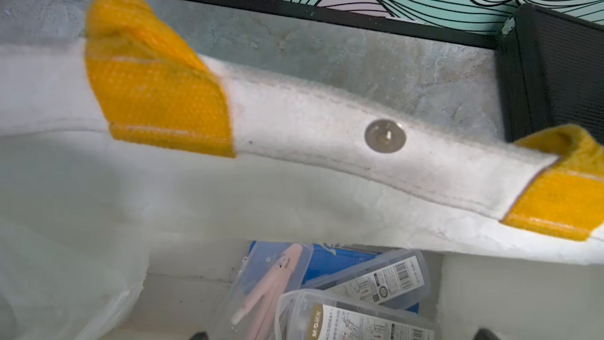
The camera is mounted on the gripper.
### fingertips—the bag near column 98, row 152 distance? No need to be exact.
4 inches

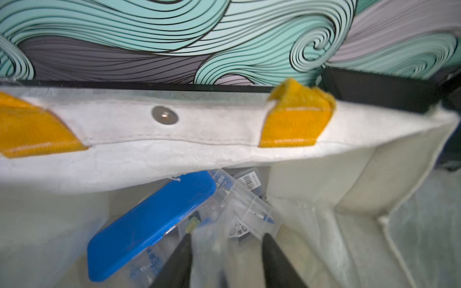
### fingertips—the canvas bag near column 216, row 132 distance? No need to be exact.
2 inches

